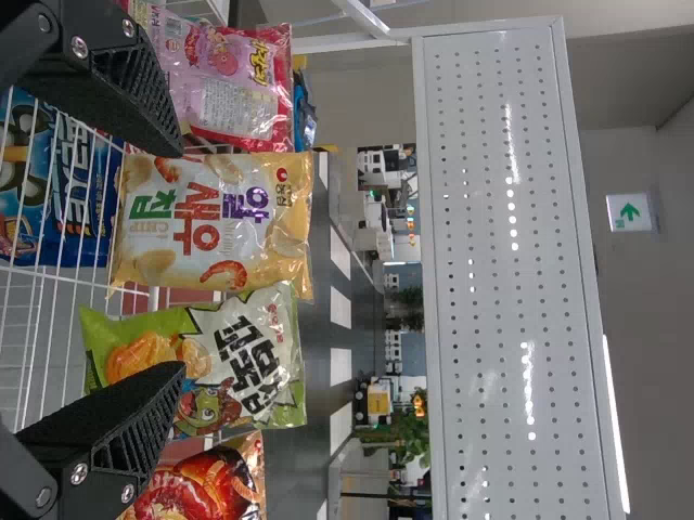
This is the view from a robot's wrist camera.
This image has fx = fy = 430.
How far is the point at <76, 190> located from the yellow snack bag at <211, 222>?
approx. 16.9 centimeters

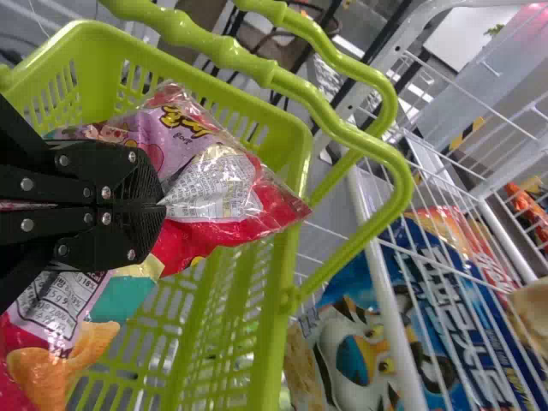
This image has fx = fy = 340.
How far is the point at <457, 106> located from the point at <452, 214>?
approx. 210.7 centimeters

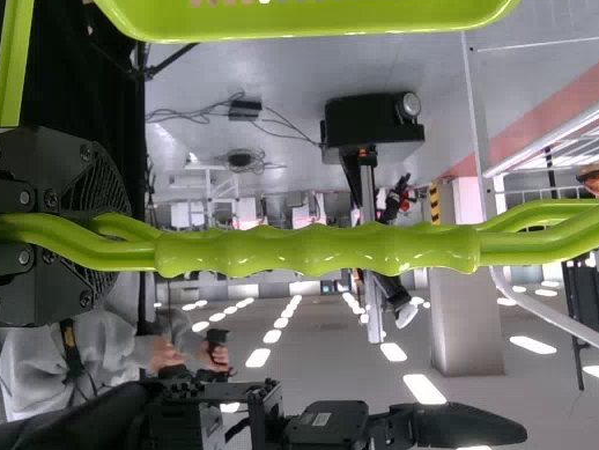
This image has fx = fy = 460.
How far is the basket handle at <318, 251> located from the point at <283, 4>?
approx. 24.9 centimeters

